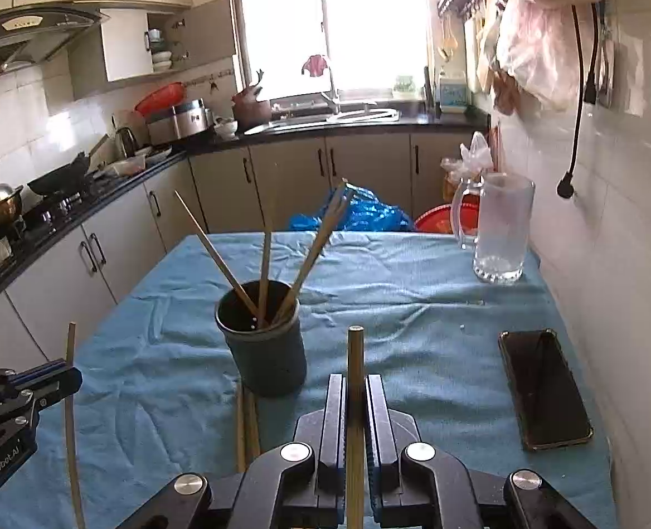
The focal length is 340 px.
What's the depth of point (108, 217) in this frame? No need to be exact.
The depth is 113 centimeters.
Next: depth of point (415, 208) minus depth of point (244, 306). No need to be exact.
116 centimeters more distance.
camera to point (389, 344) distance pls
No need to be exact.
It's about 39 centimeters away.
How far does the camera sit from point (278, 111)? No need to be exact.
Roughly 195 centimeters from the viewpoint.
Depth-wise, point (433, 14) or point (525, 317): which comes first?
It's point (525, 317).
